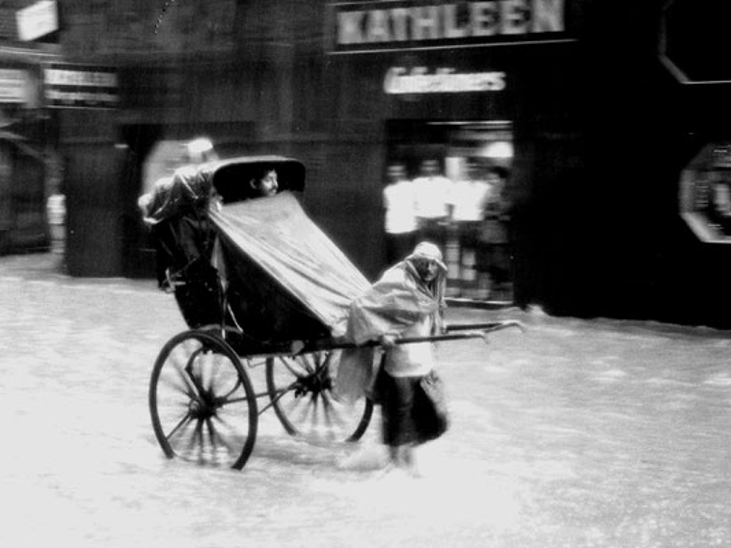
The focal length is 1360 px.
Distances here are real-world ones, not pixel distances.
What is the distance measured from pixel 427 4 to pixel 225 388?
830 centimetres

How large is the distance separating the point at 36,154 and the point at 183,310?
70.2ft

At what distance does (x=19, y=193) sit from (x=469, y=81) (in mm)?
14459

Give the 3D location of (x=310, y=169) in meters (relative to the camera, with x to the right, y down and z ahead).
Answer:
(-0.82, -1.56, 20.32)

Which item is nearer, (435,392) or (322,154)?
(435,392)

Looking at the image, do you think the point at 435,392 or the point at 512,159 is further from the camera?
the point at 512,159

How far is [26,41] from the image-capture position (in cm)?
2689

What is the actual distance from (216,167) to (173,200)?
369 millimetres

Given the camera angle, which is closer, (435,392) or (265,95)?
(435,392)

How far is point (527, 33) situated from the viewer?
57.4 feet

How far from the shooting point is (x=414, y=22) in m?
18.6

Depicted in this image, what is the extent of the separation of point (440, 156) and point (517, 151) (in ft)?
4.45

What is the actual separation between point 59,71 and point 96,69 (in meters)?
0.99

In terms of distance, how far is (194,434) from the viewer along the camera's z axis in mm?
9068

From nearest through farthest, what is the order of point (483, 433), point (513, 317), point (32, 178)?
point (483, 433), point (513, 317), point (32, 178)

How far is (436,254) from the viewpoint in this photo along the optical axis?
27.3 feet

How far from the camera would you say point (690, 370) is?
43.6ft

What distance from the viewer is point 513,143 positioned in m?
17.9

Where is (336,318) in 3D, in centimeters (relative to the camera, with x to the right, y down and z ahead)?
(-18, 28, 859)

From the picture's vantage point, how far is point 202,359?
29.4 feet

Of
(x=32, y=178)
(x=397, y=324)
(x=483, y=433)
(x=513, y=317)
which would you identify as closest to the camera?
(x=397, y=324)

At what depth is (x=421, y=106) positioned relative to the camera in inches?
737

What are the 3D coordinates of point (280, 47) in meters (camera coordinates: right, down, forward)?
(-1.27, -3.40, 20.45)
